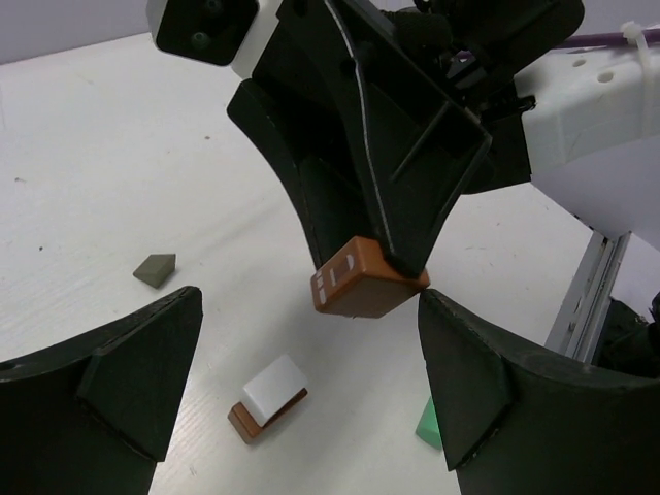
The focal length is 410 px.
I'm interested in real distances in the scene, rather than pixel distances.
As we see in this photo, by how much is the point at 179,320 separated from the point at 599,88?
0.26 metres

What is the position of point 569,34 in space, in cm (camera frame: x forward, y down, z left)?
(20.8, -11.3, -12.9)

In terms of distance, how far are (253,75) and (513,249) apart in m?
0.49

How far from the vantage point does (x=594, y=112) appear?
0.24 m

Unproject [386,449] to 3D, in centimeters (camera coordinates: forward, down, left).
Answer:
(36.6, 18.0, -5.8)

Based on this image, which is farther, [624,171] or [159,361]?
[624,171]

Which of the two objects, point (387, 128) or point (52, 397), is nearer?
point (52, 397)

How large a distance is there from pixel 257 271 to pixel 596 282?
50.6 cm

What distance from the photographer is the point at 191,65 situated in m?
0.58

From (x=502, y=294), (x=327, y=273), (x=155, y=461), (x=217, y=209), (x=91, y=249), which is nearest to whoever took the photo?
(x=155, y=461)

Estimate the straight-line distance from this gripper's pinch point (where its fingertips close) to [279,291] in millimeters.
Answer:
278

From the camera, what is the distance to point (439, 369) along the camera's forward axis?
12.1 cm

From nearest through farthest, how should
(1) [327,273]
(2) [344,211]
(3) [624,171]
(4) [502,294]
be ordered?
(1) [327,273]
(2) [344,211]
(4) [502,294]
(3) [624,171]

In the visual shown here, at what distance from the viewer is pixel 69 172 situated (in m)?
0.42

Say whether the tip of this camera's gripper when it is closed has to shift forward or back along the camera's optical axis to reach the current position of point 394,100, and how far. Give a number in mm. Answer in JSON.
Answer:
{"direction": "forward", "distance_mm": 20}

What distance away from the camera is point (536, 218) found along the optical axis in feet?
2.08

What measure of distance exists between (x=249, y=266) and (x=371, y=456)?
21.8 centimetres

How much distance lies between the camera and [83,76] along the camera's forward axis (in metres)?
0.51

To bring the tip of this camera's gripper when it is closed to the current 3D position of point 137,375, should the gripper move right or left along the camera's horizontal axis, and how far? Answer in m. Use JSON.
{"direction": "left", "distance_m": 0.040}

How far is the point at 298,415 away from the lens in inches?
14.16

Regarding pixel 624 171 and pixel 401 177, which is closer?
pixel 401 177

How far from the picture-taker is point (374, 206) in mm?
135

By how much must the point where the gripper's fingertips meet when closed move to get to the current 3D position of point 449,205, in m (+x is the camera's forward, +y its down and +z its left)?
(0.001, -0.034, -0.053)

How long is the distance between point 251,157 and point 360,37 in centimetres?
37.4

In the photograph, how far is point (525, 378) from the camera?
2.74 inches

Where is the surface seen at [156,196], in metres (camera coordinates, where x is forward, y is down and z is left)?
(0.442, -0.060, 0.182)

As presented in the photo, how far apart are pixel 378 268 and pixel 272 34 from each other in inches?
4.87
